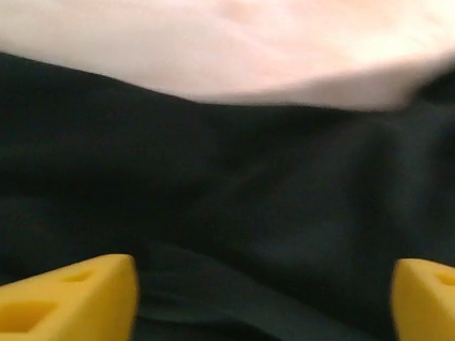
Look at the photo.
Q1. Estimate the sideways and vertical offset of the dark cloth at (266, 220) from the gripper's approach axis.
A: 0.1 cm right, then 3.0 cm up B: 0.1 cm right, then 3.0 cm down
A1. B

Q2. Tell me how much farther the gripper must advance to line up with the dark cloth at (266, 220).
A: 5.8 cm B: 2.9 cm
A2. A

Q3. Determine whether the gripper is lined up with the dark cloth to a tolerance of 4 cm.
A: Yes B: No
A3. A

